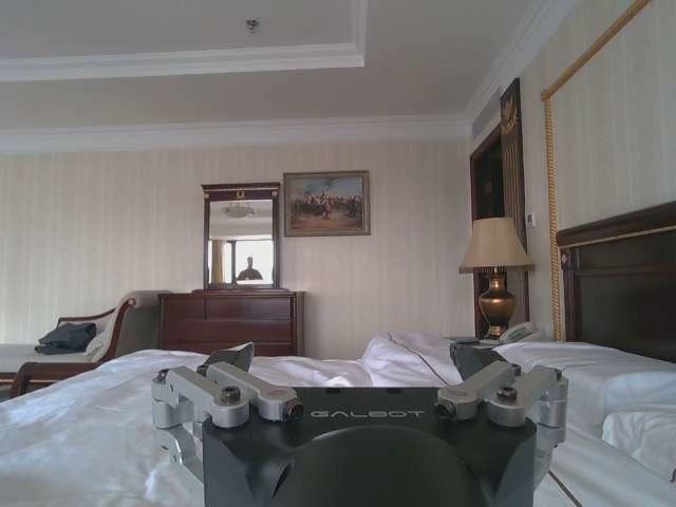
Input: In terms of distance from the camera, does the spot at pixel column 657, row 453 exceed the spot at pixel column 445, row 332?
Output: no
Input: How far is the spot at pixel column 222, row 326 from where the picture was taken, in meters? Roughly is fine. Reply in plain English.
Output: The camera is separated from the spot at pixel column 222, row 326 by 3.4 meters.
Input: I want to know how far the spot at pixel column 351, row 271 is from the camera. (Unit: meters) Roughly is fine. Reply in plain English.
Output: The image puts the spot at pixel column 351, row 271 at a depth of 3.8 meters.
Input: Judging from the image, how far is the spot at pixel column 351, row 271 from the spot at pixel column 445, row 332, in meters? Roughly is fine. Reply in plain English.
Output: As the crow flies, the spot at pixel column 351, row 271 to the spot at pixel column 445, row 332 is 1.0 meters.
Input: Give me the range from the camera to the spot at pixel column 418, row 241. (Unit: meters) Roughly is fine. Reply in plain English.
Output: Measured from the camera, the spot at pixel column 418, row 241 is 3.8 meters away.
